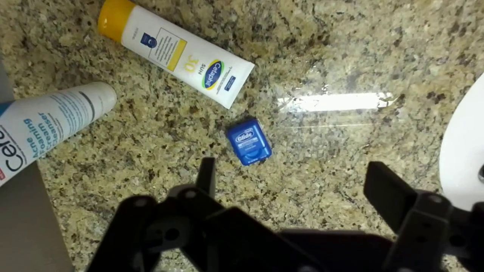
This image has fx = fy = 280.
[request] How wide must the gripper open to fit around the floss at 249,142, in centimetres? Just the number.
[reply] 4.2
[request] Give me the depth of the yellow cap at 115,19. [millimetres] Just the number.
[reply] 279
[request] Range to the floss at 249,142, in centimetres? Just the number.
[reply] 33.3
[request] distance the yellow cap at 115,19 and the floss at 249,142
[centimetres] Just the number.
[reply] 19.2
